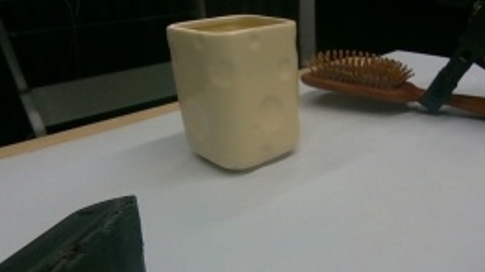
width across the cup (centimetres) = 9.8
